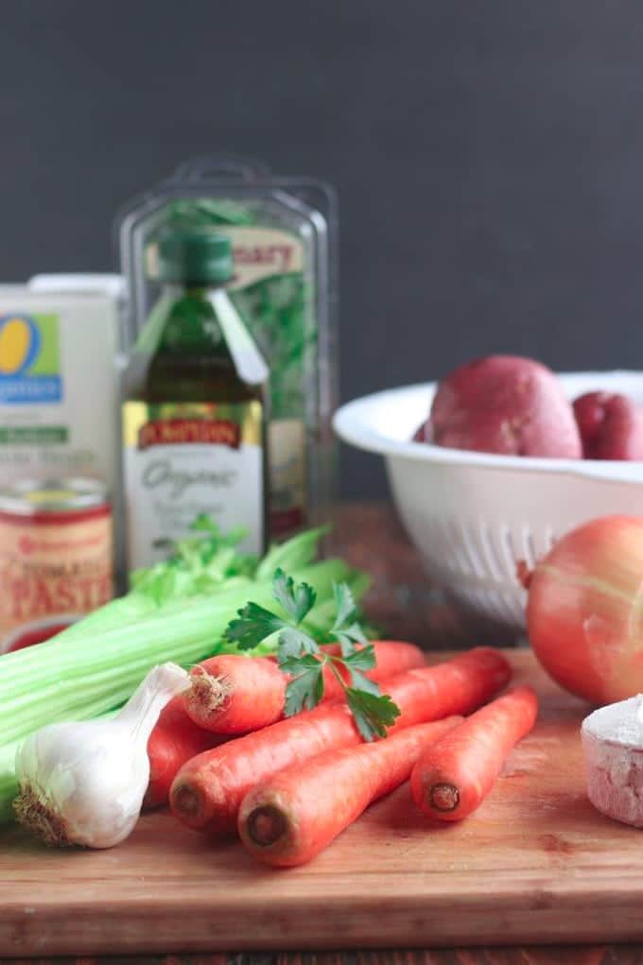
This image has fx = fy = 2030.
Jaw opening for the olive oil bottle at x=192, y=406? Answer in millimetres. Answer: 67 millimeters
Jaw opening for the green herb package at x=262, y=302? Answer in millimetres. Answer: 107 millimeters
Jaw opening for the green bottle cap at x=195, y=258? Answer in millimetres. Answer: 34 millimeters
Is it the olive oil bottle at x=192, y=406 or the parsley sprig at x=312, y=654 that's farther from the camera? Answer: The olive oil bottle
Whats the length of the parsley sprig at x=312, y=654
Answer in millimetres. Answer: 71 millimeters
